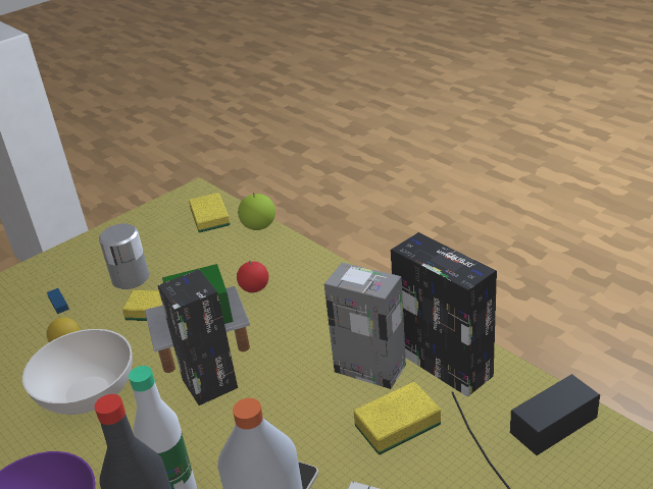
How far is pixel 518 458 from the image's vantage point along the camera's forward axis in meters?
1.16

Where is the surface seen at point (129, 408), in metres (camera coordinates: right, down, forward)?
(-0.318, 0.264, 1.314)

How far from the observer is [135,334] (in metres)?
1.47

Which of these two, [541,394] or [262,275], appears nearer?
[541,394]

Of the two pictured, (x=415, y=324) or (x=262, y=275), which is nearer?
(x=415, y=324)

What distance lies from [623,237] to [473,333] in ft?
5.27

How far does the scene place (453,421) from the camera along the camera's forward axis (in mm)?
1227

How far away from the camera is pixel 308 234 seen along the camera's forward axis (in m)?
2.81

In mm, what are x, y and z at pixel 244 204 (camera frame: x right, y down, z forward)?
(-169, -83, 1679)

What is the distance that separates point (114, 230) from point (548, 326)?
1.30 metres

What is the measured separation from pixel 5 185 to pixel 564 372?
1750mm

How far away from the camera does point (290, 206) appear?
2.97m

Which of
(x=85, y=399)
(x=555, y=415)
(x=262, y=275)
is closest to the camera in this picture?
(x=555, y=415)

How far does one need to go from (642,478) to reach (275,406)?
543mm

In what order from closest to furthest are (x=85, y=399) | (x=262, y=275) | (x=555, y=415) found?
1. (x=555, y=415)
2. (x=85, y=399)
3. (x=262, y=275)

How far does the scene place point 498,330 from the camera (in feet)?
7.58

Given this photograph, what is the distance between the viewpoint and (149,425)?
1.06 metres

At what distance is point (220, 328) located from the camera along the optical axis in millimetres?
1251

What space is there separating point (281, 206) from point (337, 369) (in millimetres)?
1693

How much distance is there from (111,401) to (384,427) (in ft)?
1.45

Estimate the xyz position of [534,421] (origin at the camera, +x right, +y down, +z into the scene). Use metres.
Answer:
(0.293, 0.250, 1.149)

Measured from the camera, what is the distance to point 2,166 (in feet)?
8.07
